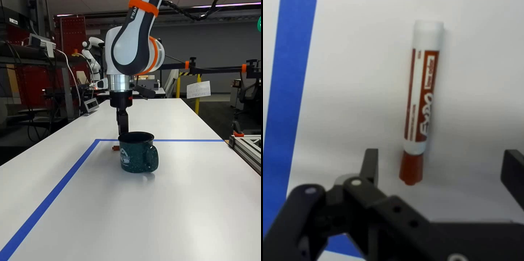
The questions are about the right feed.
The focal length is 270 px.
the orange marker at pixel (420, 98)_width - 0.7 inches
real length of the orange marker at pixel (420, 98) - 4.6 inches
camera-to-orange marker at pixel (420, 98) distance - 7.0 inches
